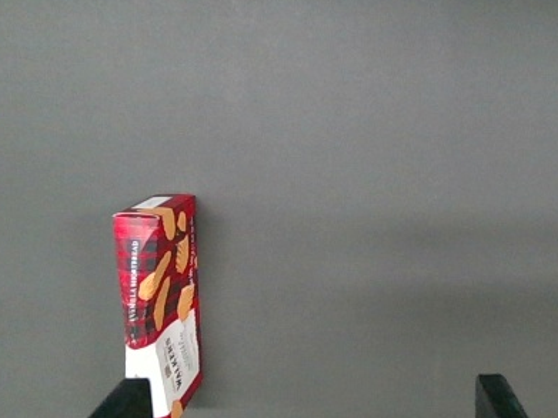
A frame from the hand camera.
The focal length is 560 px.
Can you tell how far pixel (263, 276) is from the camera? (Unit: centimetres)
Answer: 57.5 centimetres
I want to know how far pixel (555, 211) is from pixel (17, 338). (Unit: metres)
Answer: 0.569 metres
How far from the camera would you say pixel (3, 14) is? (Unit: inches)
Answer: 22.1 inches
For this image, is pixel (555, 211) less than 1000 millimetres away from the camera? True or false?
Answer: True
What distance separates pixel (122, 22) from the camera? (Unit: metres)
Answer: 0.548 metres
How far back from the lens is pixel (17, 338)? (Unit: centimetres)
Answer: 61.3 centimetres
